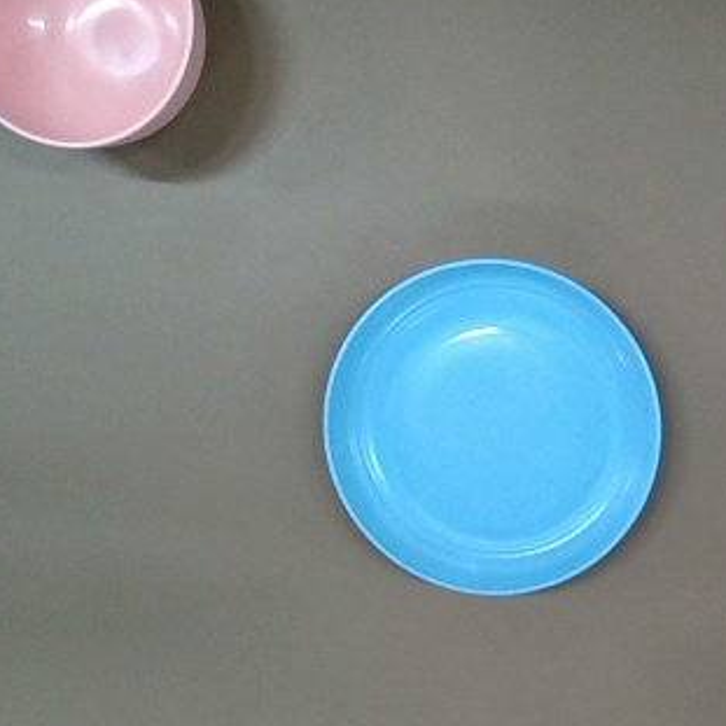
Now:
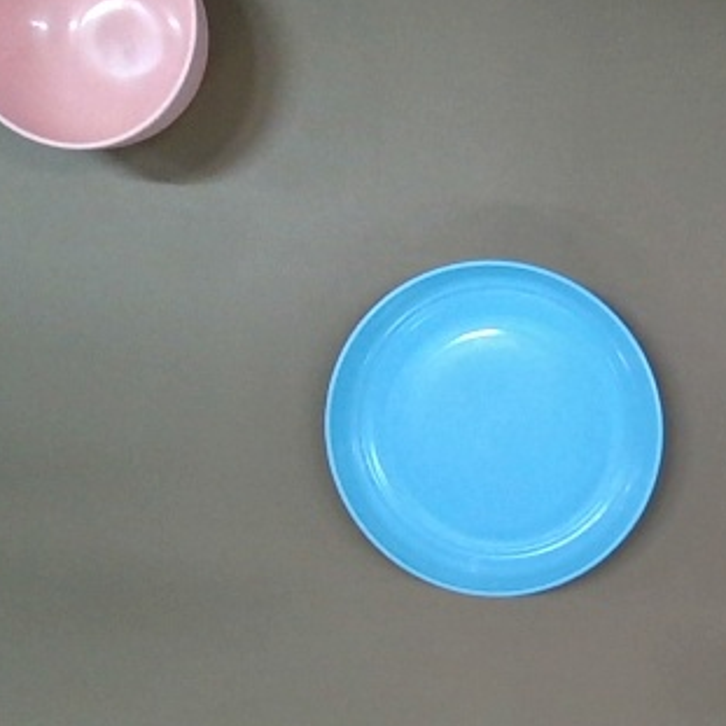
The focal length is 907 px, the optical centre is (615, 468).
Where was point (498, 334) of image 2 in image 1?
[496, 333]
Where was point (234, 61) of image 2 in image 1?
[232, 60]
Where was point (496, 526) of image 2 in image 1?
[494, 525]
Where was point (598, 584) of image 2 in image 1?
[597, 583]
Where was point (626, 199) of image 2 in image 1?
[624, 197]
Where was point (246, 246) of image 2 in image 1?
[244, 245]
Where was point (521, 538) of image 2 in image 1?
[520, 536]
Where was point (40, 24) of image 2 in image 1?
[37, 23]
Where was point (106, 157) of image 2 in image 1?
[103, 156]
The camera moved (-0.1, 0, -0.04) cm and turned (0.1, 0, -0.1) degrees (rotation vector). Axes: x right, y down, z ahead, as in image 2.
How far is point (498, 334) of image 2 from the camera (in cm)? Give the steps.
Match in image 1: (496, 333)
Lens distortion: small
With the camera's turn undone = (496, 333) rotated by (-0.1, 0, 0.1) degrees = (496, 334)
Disparity in x = 496 - 498 = -2 px, too small to triangulate
Estimated depth: about 53.9 cm
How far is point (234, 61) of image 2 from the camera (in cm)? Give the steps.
Match in image 1: (232, 60)
Lens distortion: small
With the camera's turn undone = (232, 60) rotated by (-0.1, 0, 0.1) degrees = (233, 61)
Disparity in x = 233 - 234 = -1 px, too small to triangulate
Estimated depth: about 52.4 cm
